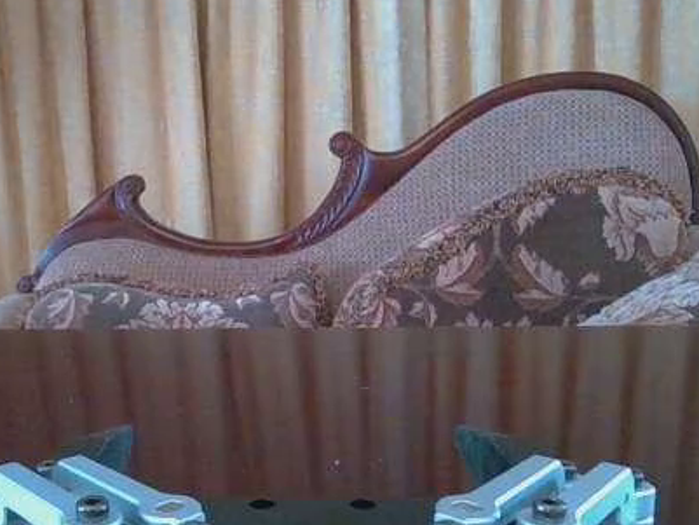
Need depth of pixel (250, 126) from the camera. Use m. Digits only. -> 2.228
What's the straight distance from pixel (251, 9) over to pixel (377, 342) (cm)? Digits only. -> 191.1
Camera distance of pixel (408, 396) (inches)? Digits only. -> 15.6
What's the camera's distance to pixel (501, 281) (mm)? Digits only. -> 1429
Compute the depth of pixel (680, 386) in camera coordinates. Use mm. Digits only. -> 407
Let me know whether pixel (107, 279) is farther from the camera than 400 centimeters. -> nope
